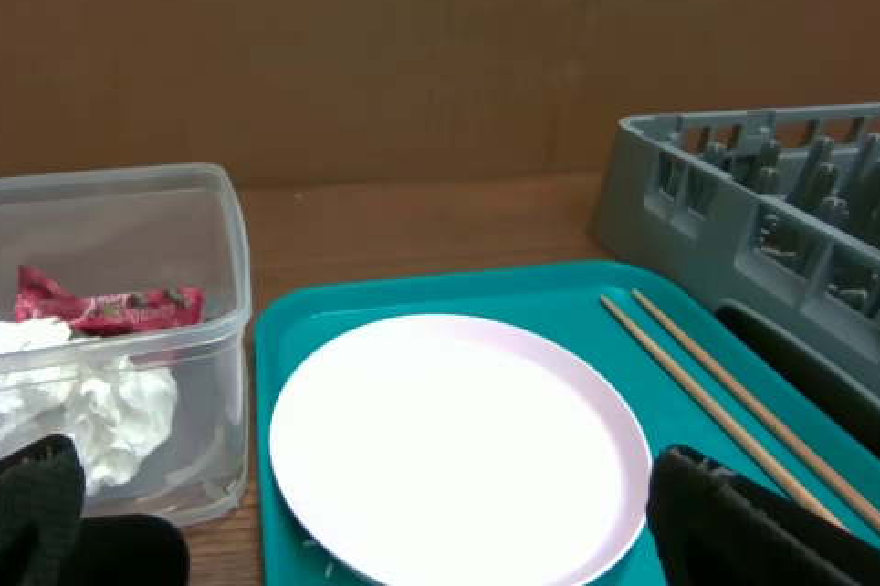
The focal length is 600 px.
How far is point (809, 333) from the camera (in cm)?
33.6
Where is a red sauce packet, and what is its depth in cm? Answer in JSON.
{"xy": [108, 314], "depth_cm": 34.1}
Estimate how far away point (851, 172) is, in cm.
54.0
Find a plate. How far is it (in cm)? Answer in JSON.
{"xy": [462, 455], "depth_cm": 30.2}
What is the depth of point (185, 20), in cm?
52.6
